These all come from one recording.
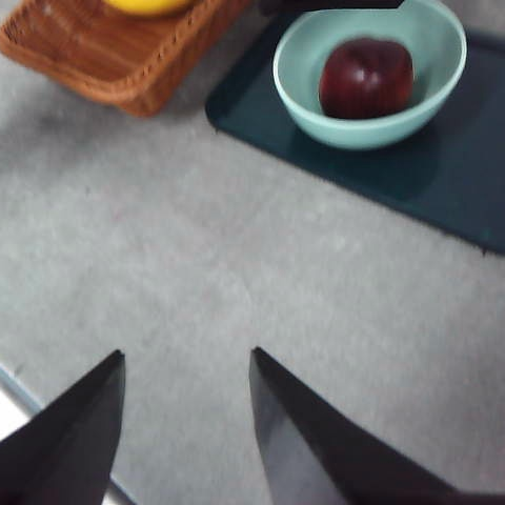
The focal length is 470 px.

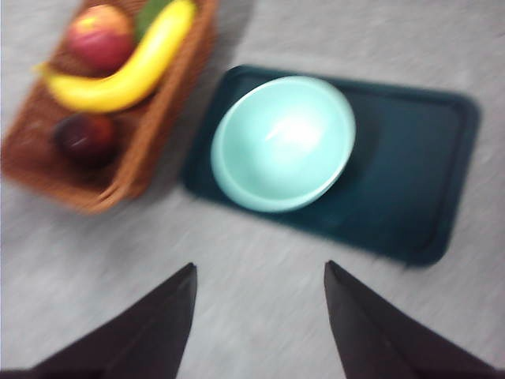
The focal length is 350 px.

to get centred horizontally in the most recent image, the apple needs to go right.
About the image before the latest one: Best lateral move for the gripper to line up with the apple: right.
